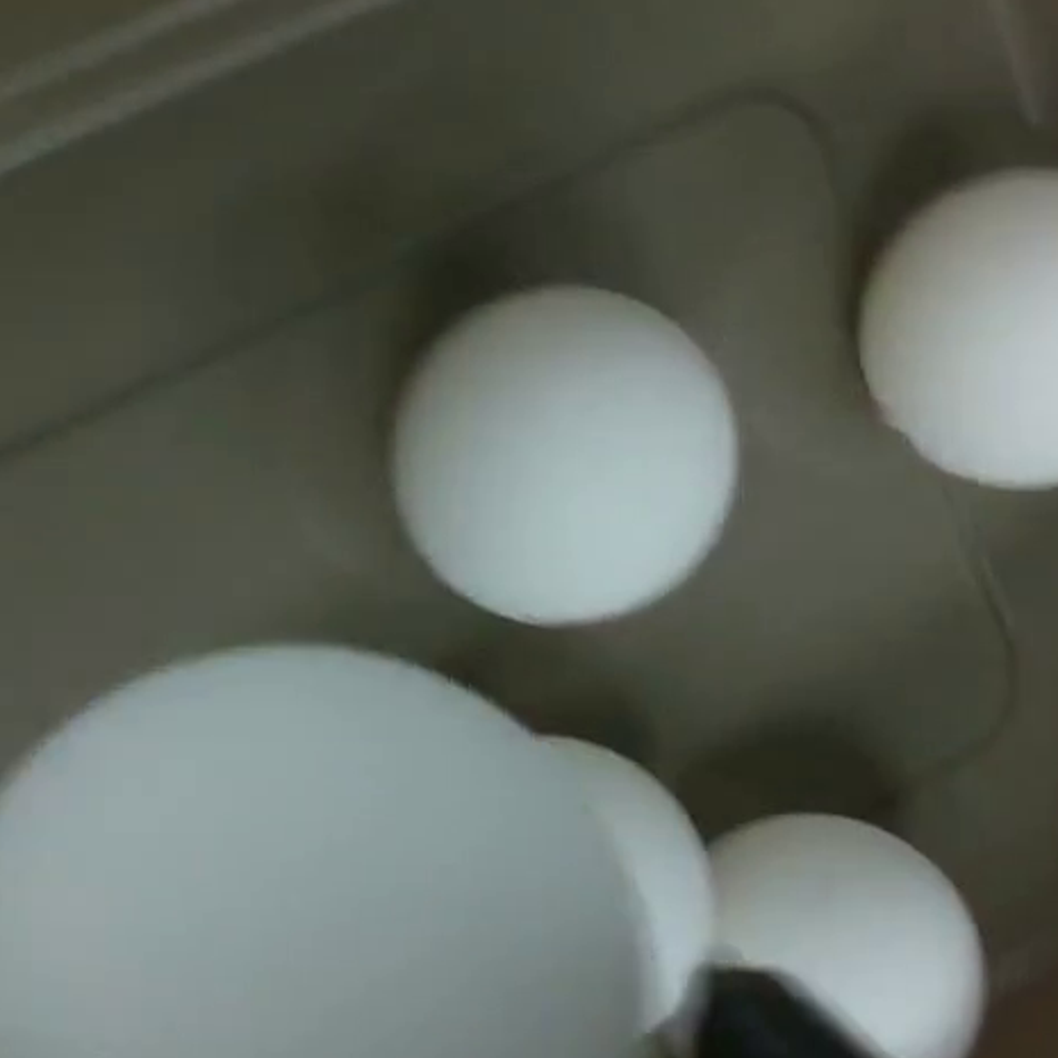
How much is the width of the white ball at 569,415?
Approx. 39 millimetres.
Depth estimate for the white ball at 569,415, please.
Approx. 227 millimetres.
